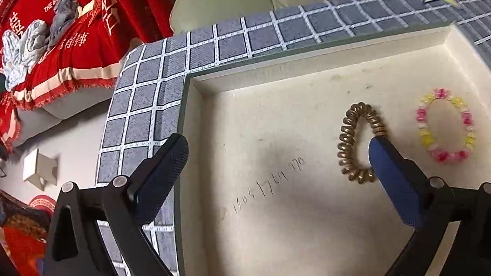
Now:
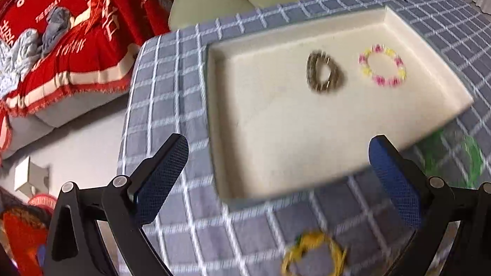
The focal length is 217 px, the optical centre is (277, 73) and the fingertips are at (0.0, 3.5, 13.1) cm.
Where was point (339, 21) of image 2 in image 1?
[390, 43]
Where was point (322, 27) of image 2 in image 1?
[367, 51]
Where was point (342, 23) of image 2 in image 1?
[393, 45]
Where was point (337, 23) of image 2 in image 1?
[387, 45]
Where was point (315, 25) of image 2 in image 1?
[356, 48]
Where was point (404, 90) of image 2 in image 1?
[469, 169]
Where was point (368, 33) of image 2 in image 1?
[427, 61]
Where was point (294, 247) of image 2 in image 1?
out of view
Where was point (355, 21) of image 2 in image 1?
[411, 42]
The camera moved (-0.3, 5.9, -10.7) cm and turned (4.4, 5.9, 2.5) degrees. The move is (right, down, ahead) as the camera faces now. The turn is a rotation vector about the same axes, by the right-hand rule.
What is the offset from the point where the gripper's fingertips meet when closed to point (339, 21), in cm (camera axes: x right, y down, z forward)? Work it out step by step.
Same point in image 1: (390, 43)
Lens distortion: noticeable, but triangulation still works here
Corrected for the turn = (390, 43) rotated by (-4.4, -5.9, -2.5) degrees = (361, 57)
Shift in y = 57 − 21 = 36 px
Pixels from centre = 57 − 73 = -16 px
Depth = (focal length × move down − pixels from centre × move ahead) / shift = (217 × 5.9 − (-16) × (-10.7)) / 36 = (1280.3 − 171.2) / 36 = 1109.1 / 36 = 30.8 cm
Right of the camera ≈ 9.2 cm
Down from the camera ≈ -7.8 cm
From the fingertips = (right, down, depth) − fingertips = (9.2, -7.8, 30.8) − (0.0, 3.5, 13.1) = (9.2, -11.3, 17.7) cm
Between the fingers? no
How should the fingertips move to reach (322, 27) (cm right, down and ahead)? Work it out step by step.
Same point in image 1: (367, 51)
Lens distortion: small
Corrected for the turn = (367, 51) rotated by (-4.4, -5.9, -2.5) degrees = (341, 65)
Shift in y = 65 − 27 = 38 px
Pixels from centre = 65 − 73 = -8 px
Depth = (focal length × move down − pixels from centre × move ahead) / shift = (217 × 5.9 − (-8) × (-10.7)) / 38 = (1280.3 − 85.6) / 38 = 1194.7 / 38 = 31.4 cm
Right of the camera ≈ 6.7 cm
Down from the camera ≈ -6.9 cm
From the fingertips = (right, down, depth) − fingertips = (6.7, -6.9, 31.4) − (0.0, 3.5, 13.1) = (6.7, -10.4, 18.3) cm
Between the fingers? no
